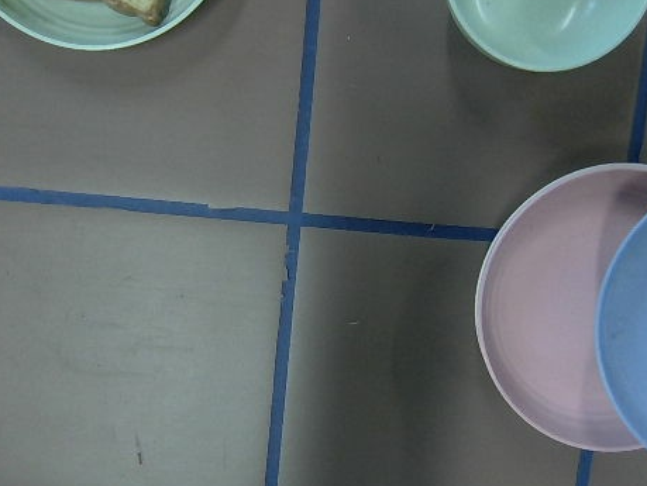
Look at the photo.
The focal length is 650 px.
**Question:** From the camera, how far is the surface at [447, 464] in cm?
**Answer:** 50.4 cm, roughly.

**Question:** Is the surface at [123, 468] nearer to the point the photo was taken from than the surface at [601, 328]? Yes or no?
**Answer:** no

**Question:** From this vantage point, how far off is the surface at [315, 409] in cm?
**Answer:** About 49.8 cm from the camera.

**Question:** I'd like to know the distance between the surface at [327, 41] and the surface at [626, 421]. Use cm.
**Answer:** ~33.2 cm

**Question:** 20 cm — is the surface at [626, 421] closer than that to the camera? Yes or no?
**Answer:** no

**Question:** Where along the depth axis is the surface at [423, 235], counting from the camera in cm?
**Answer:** Roughly 49.2 cm.

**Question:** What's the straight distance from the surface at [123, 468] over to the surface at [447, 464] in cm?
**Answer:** Best guess: 25.3 cm.

